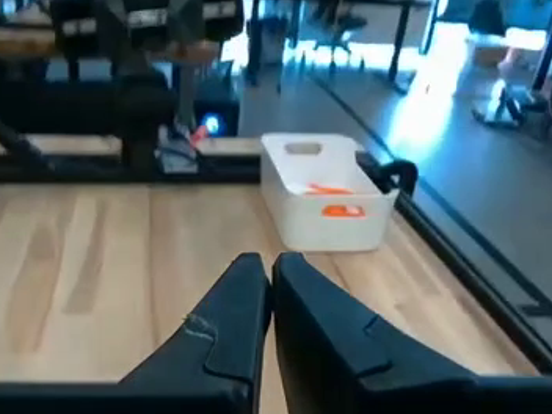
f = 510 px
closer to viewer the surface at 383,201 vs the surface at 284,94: surface at 383,201
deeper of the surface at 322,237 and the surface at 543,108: surface at 543,108
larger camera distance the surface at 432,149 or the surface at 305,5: surface at 305,5
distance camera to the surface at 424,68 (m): 4.79
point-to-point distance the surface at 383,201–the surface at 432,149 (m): 3.09
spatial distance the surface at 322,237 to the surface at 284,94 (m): 3.74
